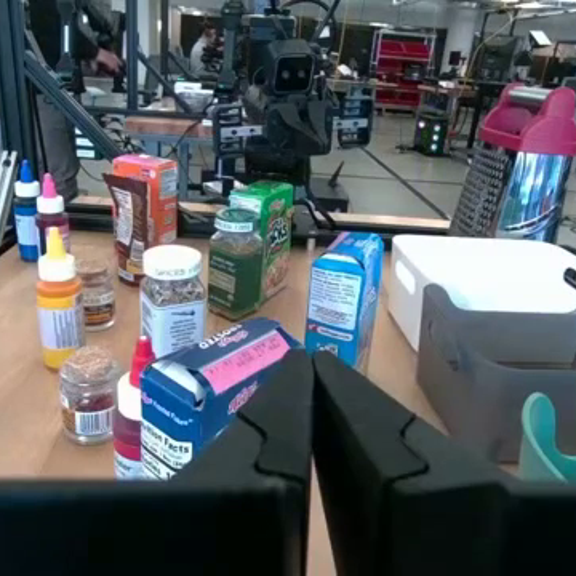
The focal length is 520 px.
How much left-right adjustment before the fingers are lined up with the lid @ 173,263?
80 millimeters left.
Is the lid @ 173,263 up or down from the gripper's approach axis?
Down.
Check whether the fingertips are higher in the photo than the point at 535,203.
No.
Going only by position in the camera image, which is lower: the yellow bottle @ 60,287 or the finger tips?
The finger tips.
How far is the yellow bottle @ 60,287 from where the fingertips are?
341 millimeters.
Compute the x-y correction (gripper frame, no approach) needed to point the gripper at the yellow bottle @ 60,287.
171 millimeters left, 87 millimeters down.
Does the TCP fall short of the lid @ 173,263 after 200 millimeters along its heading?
Yes.
